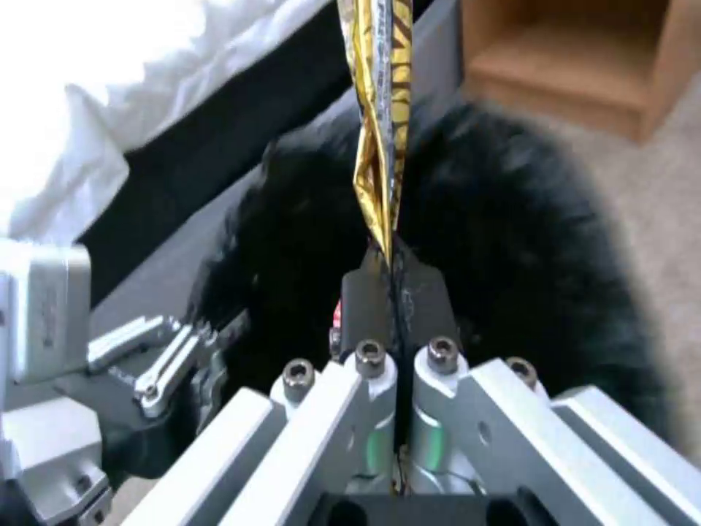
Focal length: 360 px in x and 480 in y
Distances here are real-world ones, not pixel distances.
Please give distance of pixel x=504, y=38 from pixel x=18, y=406.
=> 0.987 meters
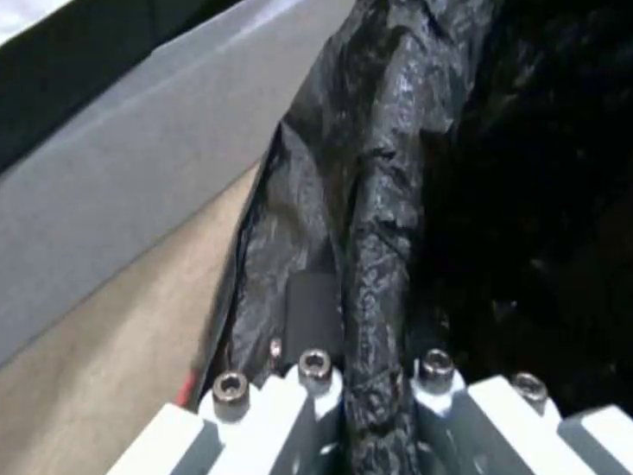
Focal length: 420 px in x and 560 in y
Please give distance of pixel x=33, y=431 from pixel x=607, y=231.
=> 0.519 meters
